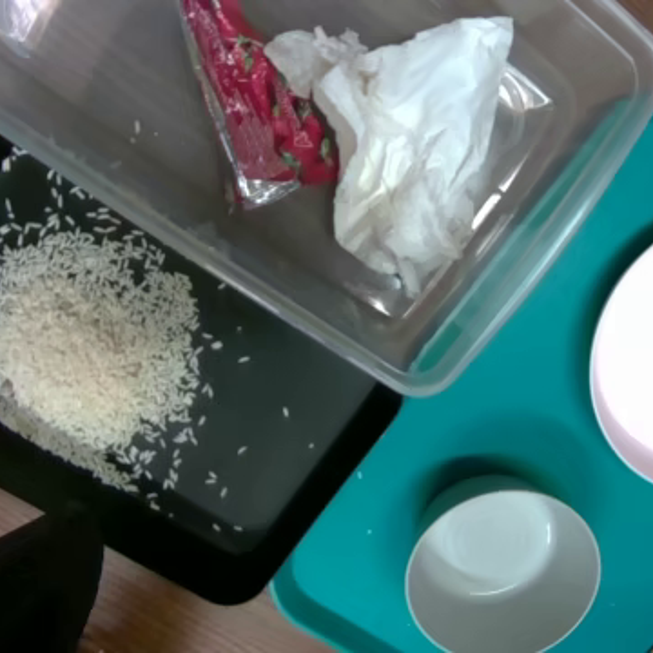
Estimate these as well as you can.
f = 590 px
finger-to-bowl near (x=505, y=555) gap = 34 cm.
